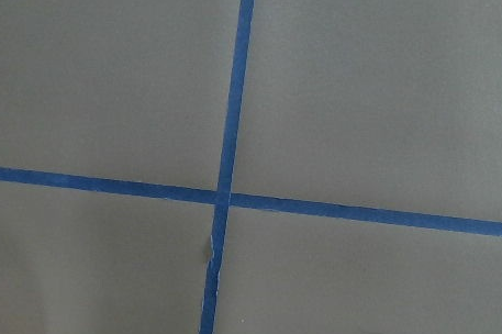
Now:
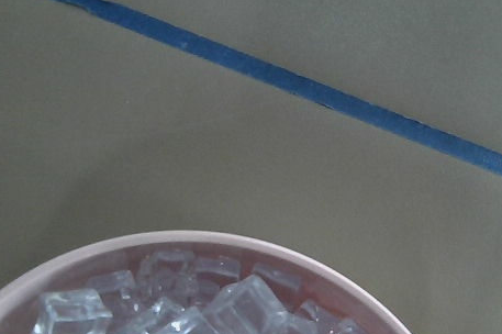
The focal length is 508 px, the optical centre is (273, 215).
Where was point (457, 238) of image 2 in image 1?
[51, 239]
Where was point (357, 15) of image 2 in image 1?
out of view
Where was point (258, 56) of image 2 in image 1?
out of view
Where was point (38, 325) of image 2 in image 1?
out of view
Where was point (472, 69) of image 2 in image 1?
[31, 125]
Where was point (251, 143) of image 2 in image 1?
out of view
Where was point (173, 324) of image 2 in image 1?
out of view
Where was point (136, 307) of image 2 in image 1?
out of view
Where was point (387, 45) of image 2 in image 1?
out of view
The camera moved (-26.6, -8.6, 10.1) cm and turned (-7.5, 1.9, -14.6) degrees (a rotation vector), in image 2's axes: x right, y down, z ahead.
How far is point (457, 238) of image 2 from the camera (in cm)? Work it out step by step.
Match in image 1: (51, 239)
Lens distortion: small
Without the rotation = (51, 239) rotated by (7.5, -1.9, 14.6) degrees = (38, 112)
Parallax in x = 38 - 457 = -419 px
Pixels from centre = 38 - 273 = -235 px
Depth = (focal length * move right - pixels from centre * move ahead) / parallax = (508 * (-26.6) - (-235) * 10.1) / (-419) = (-13512.8 - (-2373.5)) / (-419) = -11139.3 / (-419) = 26.6 cm
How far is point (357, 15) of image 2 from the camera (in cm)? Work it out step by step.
Match in image 1: out of view, so can't triangulate
Depth by eye ~ 25.7 cm
